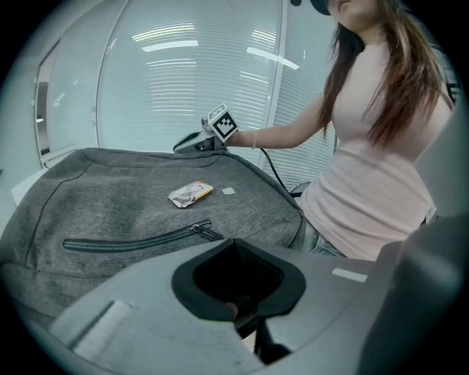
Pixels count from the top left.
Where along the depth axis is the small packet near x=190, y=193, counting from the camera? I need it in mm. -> 164
